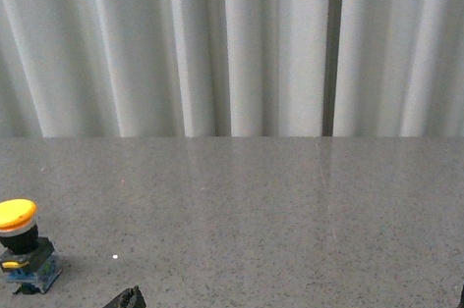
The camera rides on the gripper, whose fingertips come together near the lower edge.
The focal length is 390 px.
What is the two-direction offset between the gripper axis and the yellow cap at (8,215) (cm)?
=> left 20.1 and down 8.3
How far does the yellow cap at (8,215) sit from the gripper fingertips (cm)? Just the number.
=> 28.2
